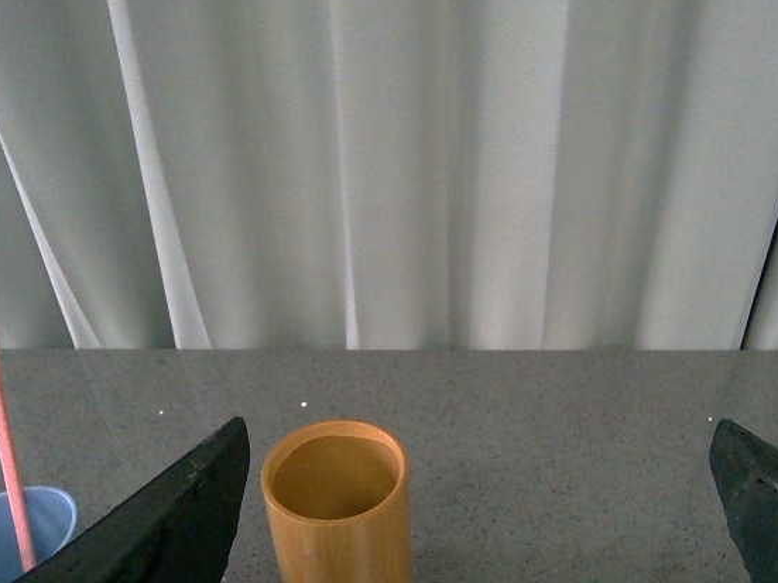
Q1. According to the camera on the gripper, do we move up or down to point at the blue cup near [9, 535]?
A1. Down.

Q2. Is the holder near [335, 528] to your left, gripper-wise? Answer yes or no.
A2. Yes.

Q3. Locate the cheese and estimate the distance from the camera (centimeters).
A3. Not visible.

